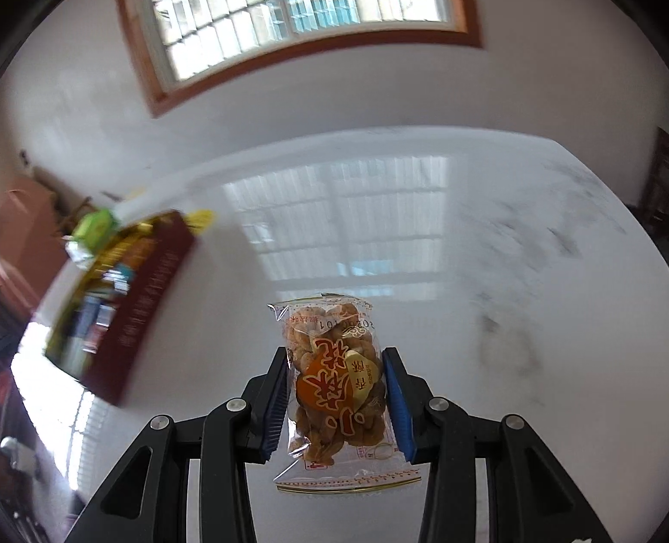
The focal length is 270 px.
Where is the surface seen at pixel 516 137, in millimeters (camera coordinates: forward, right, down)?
(397, 369, -283)

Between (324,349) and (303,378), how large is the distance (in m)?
0.015

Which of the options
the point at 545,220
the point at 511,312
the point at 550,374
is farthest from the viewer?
the point at 545,220

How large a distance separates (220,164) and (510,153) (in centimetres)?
59.1

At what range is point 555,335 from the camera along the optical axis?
0.448 ft

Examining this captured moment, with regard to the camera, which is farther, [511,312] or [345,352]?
[511,312]

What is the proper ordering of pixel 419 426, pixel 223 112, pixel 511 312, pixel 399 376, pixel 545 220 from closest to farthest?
pixel 419 426 → pixel 399 376 → pixel 511 312 → pixel 545 220 → pixel 223 112

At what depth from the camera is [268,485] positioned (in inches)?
4.42

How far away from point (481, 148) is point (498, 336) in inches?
14.06

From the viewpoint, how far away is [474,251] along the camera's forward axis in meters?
0.207

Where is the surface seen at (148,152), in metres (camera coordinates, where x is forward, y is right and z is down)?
(1.089, -1.019, -0.674)

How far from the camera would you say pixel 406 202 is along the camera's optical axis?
27.5 centimetres

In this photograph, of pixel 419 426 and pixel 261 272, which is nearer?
pixel 419 426

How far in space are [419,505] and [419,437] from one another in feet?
0.268

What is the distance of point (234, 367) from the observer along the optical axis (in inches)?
6.82

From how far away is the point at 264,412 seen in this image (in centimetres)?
7.1

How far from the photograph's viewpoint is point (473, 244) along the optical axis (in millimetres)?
213

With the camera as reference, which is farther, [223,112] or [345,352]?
[223,112]

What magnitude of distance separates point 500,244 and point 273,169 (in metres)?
0.369

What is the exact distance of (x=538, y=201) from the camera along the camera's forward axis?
242 mm

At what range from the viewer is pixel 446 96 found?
0.837 meters

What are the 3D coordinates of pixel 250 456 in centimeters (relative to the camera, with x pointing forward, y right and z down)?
(6.0, -2.5, 5.3)

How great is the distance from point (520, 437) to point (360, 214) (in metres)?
0.248
